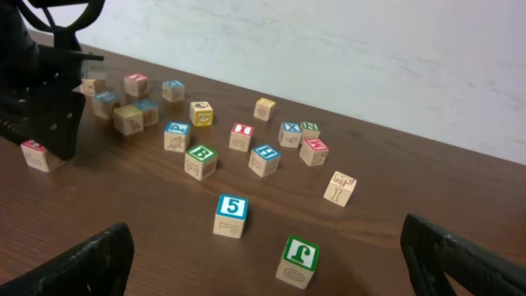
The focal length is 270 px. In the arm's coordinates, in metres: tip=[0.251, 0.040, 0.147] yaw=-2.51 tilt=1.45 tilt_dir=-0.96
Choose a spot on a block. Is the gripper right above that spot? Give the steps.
Block: pixel (34, 154)
Going straight down, the gripper lands: below the picture
Gap right in the picture ≈ -0.232 m
Gap up in the picture ≈ 0.178 m
Picture right, in the arm's axes = (cos(yaw), sin(yaw)) = (cos(-2.51), sin(-2.51)) = (-0.807, -0.590)
Picture up, in the arm's axes = (-sin(yaw), cos(yaw)) = (0.590, -0.807)
Move = gap right · picture right + gap up · picture up = -0.232 · (-0.807, -0.590) + 0.178 · (0.590, -0.807) = (0.292, -0.007) m
Goal = tip + move = (0.251, 0.040) + (0.292, -0.007) = (0.543, 0.033) m
Distance to move = √(0.292² + (-0.007)²) = 0.292 m
Lined up (within 0.02 m)? 0.292 ≥ 0.02, so no
